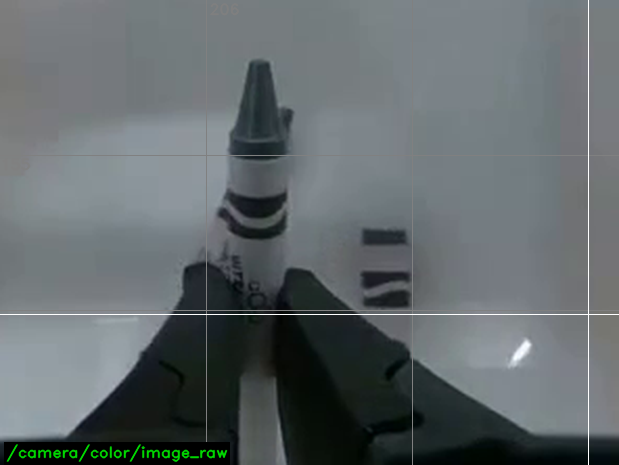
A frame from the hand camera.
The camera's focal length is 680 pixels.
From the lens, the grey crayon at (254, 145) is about 8.8cm away.
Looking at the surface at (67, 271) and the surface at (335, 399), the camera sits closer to the surface at (335, 399).
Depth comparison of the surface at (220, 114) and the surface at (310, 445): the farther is the surface at (220, 114).
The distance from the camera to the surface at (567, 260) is 13.0cm.
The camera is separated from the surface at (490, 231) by 13.0cm.
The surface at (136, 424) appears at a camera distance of 6.0cm.
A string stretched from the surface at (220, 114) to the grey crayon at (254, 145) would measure 5.0cm.
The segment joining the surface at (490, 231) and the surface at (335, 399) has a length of 6.9cm.
